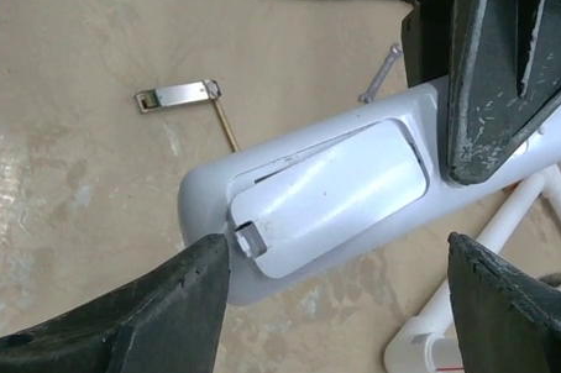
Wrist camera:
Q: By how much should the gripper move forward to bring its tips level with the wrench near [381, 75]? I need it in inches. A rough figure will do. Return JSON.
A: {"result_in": 13}
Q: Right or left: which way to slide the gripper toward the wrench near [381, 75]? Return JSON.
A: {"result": "right"}
